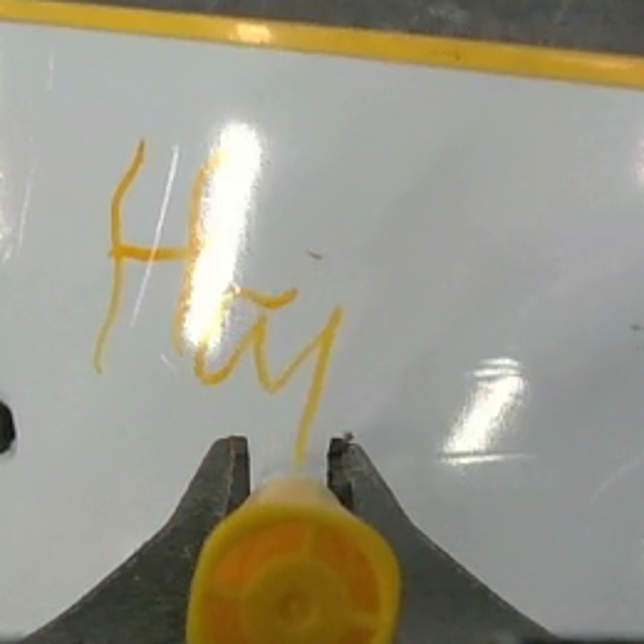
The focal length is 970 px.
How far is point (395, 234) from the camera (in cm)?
20.9
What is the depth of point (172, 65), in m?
0.225
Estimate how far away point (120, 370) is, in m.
0.248
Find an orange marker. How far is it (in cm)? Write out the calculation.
Pixel: (293, 603)
Opposite edges: (189, 608), (400, 608)
Span in the image = 400 - 189 = 211 px
Actual span: about 1.7 cm
Distance = focal length * actual span / span in the image = 970 * 1.7 / 211 = 7.8 cm
